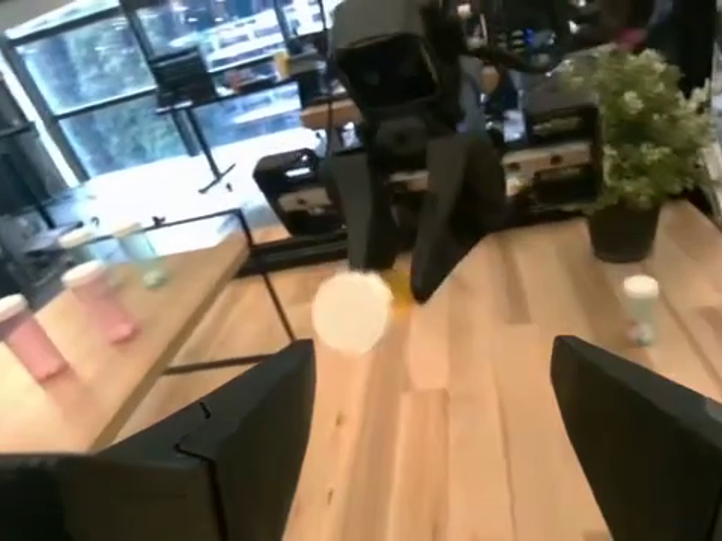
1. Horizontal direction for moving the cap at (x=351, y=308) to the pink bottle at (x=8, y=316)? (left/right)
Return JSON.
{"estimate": "left"}
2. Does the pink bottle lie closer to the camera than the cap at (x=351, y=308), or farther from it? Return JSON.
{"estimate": "farther"}
